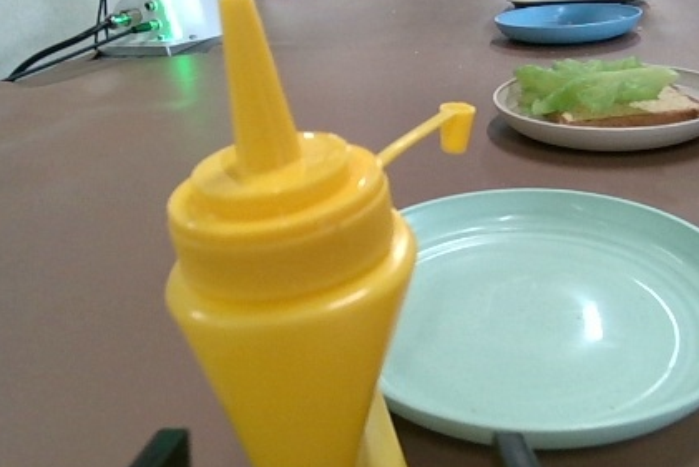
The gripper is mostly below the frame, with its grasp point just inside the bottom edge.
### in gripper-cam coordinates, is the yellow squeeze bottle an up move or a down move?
up

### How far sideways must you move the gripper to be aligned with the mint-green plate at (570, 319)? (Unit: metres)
0.098 to the right

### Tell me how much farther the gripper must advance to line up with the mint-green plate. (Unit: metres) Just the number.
0.137

